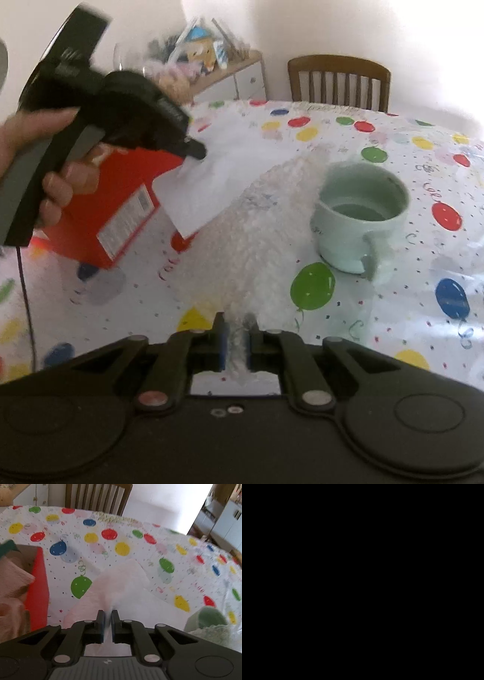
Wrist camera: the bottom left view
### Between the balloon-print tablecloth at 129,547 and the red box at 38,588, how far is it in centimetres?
A string stretched from the red box at 38,588 to the balloon-print tablecloth at 129,547 would measure 27.2 cm.

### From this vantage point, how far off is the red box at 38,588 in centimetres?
The distance between the lens and the red box at 38,588 is 15.3 cm.

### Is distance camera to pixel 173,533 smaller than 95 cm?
Yep

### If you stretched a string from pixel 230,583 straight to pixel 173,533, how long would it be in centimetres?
Measured point to point, pixel 230,583 and pixel 173,533 are 28.3 cm apart.

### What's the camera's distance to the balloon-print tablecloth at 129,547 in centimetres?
The depth of the balloon-print tablecloth at 129,547 is 38.2 cm.

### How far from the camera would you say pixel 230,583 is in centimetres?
Measured from the camera, pixel 230,583 is 44.7 cm away.

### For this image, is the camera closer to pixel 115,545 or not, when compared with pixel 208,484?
Yep

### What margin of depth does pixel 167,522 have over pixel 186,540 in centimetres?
Pixel 167,522 is more remote from the camera than pixel 186,540 by 73.9 cm.

